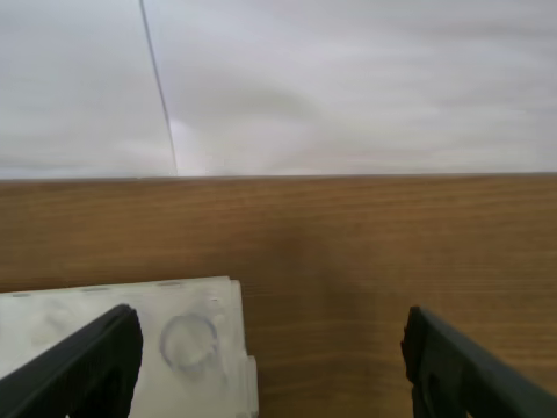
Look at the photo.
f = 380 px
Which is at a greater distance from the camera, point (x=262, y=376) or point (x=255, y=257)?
Point (x=255, y=257).
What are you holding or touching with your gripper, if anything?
Nothing.
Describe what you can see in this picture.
Two dark gripper fingers are spread over a brown wooden surface, with a flat whitish object bearing a round mark at the lower left and a white backdrop with a thin dark line behind.
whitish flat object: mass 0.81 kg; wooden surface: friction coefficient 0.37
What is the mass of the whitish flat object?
0.81 kg
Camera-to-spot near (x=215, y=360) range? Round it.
Roughly 15 centimetres.
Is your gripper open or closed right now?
It is open.
